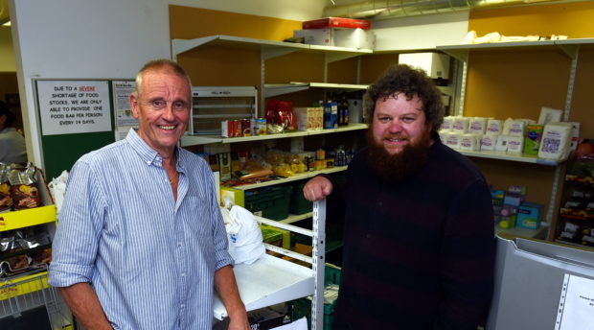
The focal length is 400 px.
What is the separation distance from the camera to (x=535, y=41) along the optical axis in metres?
3.02

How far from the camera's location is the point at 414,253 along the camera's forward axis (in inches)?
53.4

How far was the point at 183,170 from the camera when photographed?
1.46 metres

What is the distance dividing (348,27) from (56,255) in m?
3.63

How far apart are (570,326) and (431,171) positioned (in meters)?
0.57

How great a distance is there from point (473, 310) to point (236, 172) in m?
2.62

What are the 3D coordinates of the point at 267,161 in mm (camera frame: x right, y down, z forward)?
(-287, -33, 3902)

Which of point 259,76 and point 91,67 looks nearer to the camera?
point 91,67

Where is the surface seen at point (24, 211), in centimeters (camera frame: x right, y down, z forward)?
(-142, 24, 207)

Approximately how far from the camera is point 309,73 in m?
4.55

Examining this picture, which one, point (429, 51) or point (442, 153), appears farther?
point (429, 51)

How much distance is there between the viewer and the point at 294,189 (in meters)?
3.89

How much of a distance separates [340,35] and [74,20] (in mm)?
2506

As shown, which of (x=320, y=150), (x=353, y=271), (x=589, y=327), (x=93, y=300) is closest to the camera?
(x=589, y=327)

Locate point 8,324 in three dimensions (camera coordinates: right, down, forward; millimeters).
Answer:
(-1268, 700, 1743)

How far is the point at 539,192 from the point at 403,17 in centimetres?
226

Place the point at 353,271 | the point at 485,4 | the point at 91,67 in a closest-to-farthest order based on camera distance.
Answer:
the point at 353,271, the point at 91,67, the point at 485,4

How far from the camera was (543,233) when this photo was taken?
3498mm

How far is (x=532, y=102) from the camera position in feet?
12.0

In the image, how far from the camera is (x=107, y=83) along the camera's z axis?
9.82 ft

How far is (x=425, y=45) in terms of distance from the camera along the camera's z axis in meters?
4.23

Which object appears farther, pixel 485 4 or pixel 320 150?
pixel 320 150

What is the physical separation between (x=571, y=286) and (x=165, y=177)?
1.25m
